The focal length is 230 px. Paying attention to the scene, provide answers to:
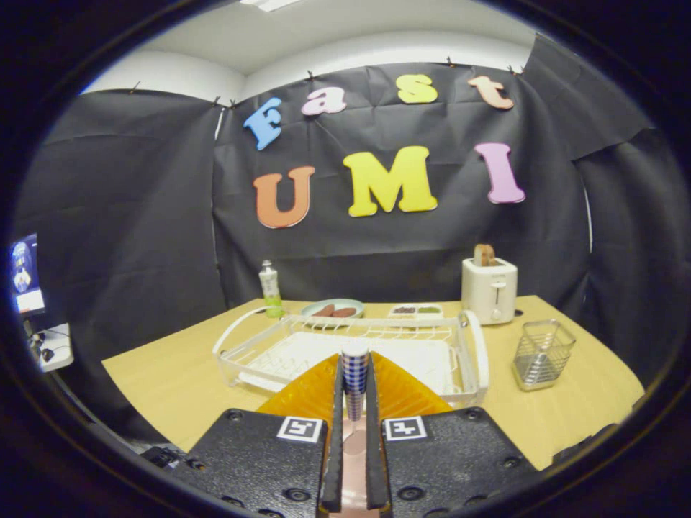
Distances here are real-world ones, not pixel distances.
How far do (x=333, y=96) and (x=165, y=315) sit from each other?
4.618 ft

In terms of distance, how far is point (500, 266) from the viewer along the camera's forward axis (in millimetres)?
480

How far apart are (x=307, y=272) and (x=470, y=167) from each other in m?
0.839

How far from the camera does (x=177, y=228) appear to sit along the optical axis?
2.845 ft

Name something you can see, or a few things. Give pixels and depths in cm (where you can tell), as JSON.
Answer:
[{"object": "small white two-part tray", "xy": [416, 311], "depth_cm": 65.2}, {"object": "spoon", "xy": [355, 374]}]

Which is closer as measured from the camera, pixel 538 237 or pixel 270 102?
pixel 538 237

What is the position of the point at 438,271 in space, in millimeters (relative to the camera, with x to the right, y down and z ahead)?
(350, 53, 824)

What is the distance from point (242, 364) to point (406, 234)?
72.7cm

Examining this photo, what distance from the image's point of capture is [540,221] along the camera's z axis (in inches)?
26.52

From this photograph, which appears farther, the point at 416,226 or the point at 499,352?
the point at 416,226

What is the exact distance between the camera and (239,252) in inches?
41.48

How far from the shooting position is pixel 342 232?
918mm

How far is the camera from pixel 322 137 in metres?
0.905

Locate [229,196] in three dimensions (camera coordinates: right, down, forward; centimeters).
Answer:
(-59.7, -36.9, 105.0)

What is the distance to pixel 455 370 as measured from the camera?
0.316m

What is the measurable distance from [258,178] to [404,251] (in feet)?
2.556

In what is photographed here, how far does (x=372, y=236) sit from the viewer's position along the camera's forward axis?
887 mm

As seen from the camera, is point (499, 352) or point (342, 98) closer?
point (499, 352)
